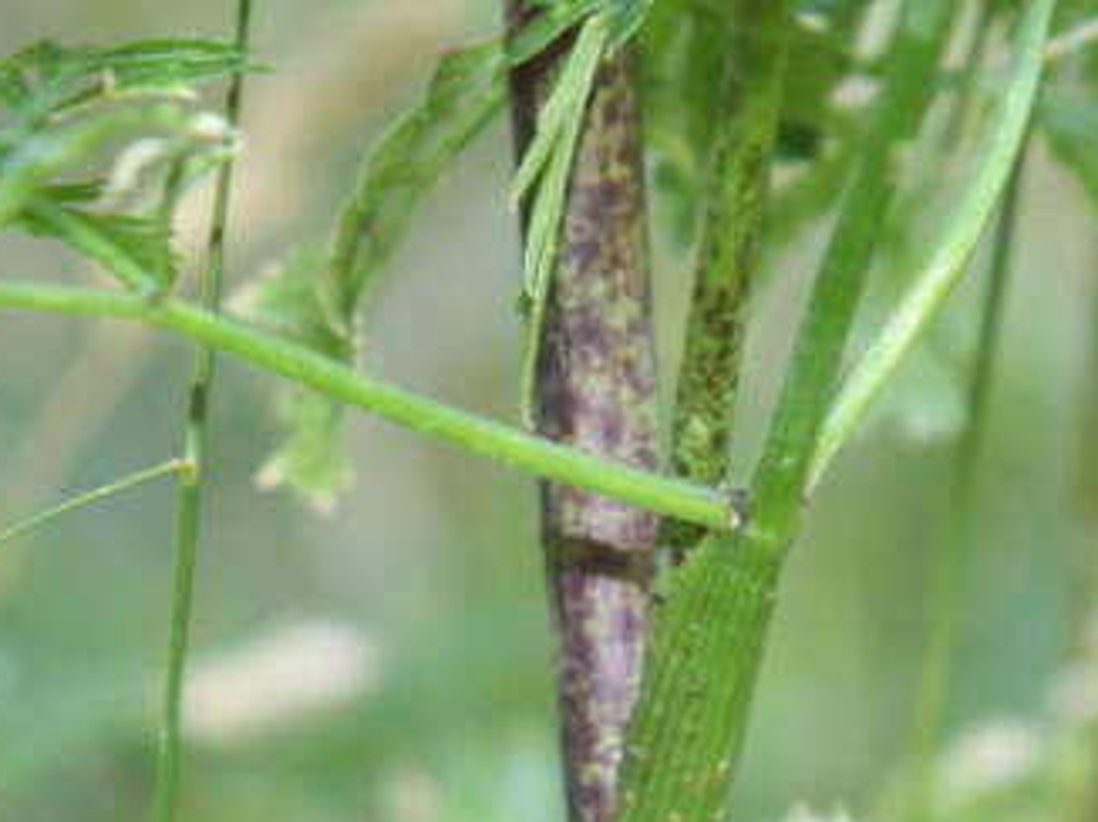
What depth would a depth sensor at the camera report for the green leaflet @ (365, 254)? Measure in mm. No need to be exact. 345
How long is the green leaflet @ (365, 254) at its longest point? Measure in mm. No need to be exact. 45
